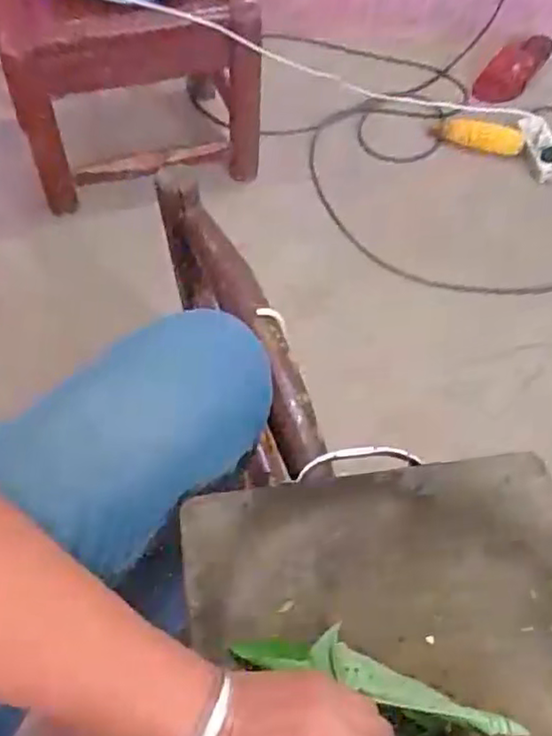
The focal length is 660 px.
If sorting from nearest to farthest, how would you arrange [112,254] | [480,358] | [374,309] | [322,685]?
[322,685]
[480,358]
[374,309]
[112,254]

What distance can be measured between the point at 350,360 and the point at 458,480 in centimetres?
60.4

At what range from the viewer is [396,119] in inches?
50.79

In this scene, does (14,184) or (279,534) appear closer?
(279,534)

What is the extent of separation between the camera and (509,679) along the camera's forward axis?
41.3 cm

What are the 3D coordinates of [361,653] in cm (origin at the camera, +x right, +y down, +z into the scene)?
(5.5, 18.3, 41.0)

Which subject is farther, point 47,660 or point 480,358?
point 480,358

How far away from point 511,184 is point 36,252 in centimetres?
90.9

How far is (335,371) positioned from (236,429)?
0.591 m

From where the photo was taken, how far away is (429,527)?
0.459 meters

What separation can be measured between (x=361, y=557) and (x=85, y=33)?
937 millimetres

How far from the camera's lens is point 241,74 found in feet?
3.603

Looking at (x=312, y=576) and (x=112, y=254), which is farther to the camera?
(x=112, y=254)

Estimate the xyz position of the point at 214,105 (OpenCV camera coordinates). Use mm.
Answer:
(-109, -470, 1211)

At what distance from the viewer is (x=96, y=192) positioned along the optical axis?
1198mm

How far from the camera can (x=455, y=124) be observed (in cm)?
128.7

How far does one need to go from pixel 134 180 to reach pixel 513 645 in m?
0.988

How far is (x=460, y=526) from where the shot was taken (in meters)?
0.461

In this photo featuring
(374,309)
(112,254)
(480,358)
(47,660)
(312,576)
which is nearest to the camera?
(47,660)

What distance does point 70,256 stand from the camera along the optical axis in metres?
1.251

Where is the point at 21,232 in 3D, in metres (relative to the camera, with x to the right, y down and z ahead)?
(-0.470, -0.249, 1.252)

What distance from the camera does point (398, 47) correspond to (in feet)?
5.146

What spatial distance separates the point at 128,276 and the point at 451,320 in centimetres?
60.9
